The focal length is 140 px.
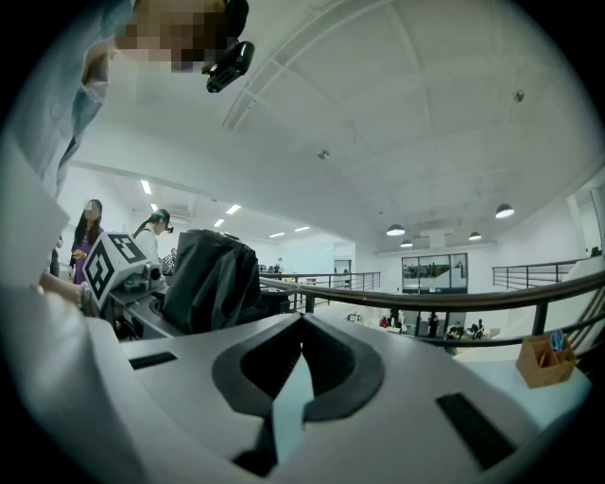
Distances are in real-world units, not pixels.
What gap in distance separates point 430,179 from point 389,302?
169.08 inches

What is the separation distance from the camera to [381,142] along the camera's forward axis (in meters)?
2.349

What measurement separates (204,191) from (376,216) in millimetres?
5569

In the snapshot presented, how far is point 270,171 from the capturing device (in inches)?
99.08

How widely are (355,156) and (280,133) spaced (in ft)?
5.561

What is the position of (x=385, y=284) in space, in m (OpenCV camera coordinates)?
(3.561, 1.806, 5.654)

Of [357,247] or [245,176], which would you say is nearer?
[245,176]

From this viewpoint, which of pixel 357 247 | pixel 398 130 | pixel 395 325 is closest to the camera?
pixel 398 130

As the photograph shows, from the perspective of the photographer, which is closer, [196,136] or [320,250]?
[196,136]

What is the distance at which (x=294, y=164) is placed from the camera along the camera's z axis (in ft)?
9.404

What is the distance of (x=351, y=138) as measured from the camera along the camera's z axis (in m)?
2.375

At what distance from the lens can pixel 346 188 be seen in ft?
12.780

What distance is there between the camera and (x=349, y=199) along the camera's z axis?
430.7 centimetres

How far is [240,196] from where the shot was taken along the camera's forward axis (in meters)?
2.158

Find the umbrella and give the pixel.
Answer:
(213, 279)

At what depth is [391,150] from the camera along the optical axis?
2490 millimetres

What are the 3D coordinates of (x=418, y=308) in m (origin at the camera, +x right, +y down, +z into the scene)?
(0.615, 0.354, 0.607)

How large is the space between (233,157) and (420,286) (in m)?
8.230
